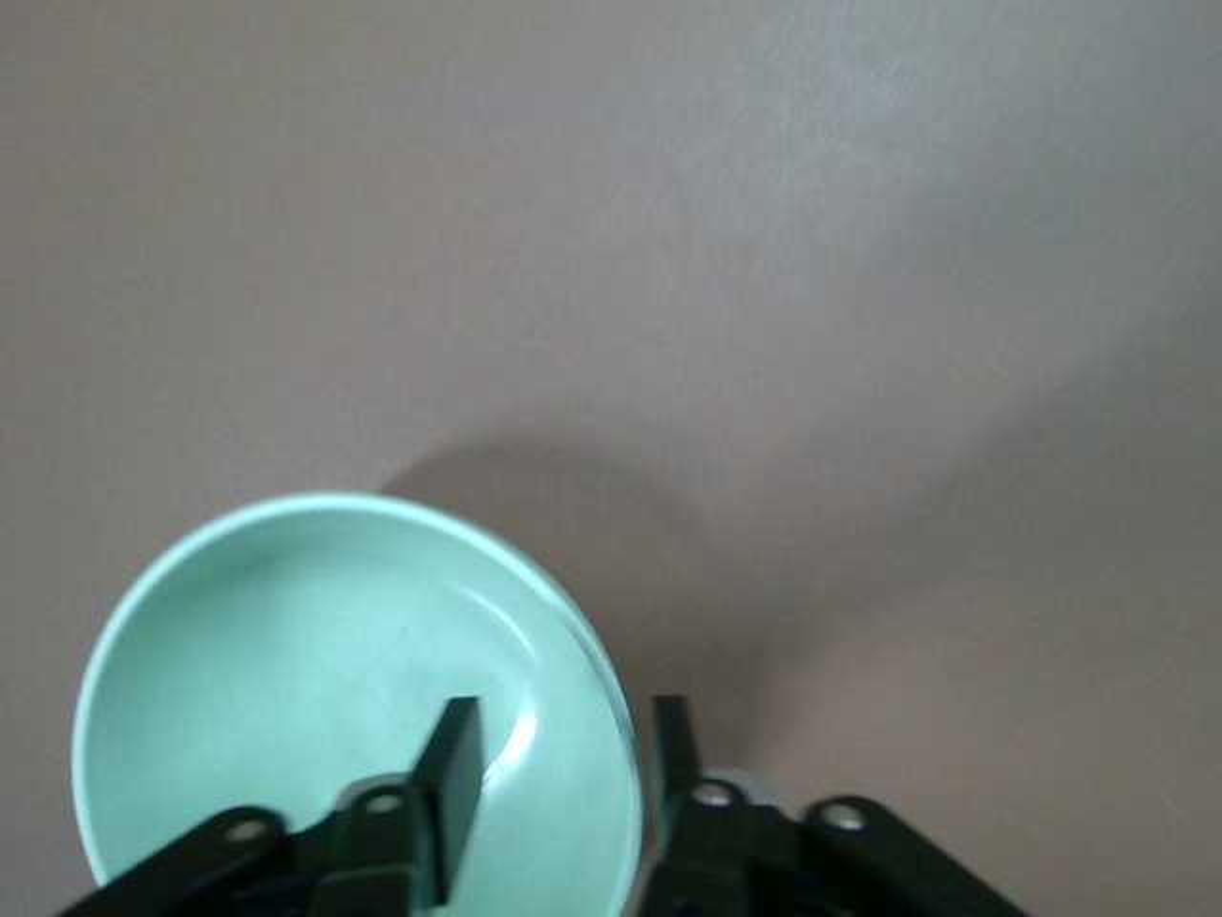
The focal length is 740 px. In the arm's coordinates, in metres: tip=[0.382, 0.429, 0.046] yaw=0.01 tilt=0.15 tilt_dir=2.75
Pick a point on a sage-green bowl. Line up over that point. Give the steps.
Sage-green bowl: at (281, 663)
Where the gripper would land: (585, 689)
Gap right in the picture ≈ -0.081 m
Gap up in the picture ≈ 0.005 m
Picture right, in the arm's axes = (cos(yaw), sin(yaw)) = (cos(0.01), sin(0.01)) = (1.000, 0.010)
Picture up, in the arm's axes = (-sin(yaw), cos(yaw)) = (-0.010, 1.000)
Move = gap right × picture right + gap up × picture up = -0.081 × (1.000, 0.010) + 0.005 × (-0.010, 1.000) = (-0.081, 0.004) m
New position = tip + move = (0.382, 0.429) + (-0.081, 0.004) = (0.301, 0.433) m
Length of the move = √((-0.081)² + 0.004²) = 0.081 m
Lined up to begin with (within 0.02 m)? 0.081 ≥ 0.02, so no
